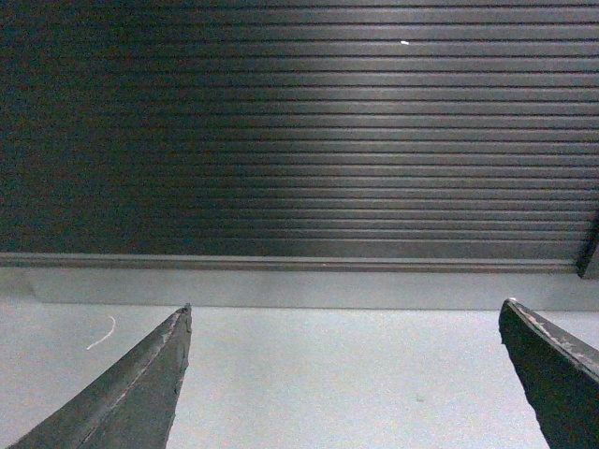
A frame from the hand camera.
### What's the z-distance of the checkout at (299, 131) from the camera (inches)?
26.2

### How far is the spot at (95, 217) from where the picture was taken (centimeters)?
76.5

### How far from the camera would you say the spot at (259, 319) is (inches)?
35.3

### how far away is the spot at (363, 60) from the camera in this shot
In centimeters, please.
60.4

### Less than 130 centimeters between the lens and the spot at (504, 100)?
yes

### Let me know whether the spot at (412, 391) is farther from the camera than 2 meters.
no

